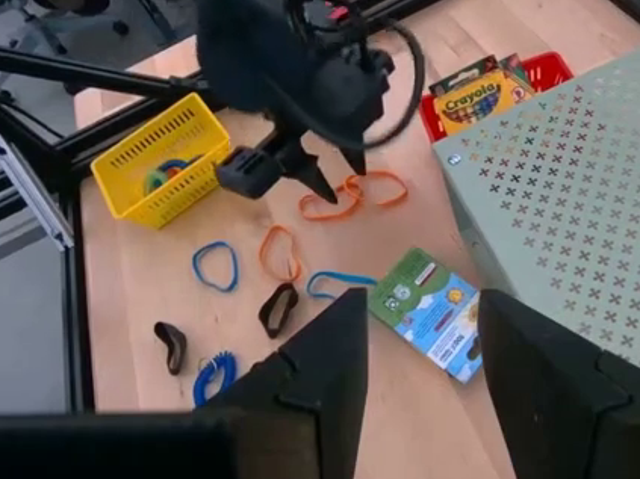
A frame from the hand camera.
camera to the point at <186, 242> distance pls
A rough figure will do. approx. 59 centimetres
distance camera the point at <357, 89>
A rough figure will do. approx. 35 centimetres
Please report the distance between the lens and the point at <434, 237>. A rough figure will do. approx. 48 centimetres
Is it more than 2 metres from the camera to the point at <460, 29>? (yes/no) no
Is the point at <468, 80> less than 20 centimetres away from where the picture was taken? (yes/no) no
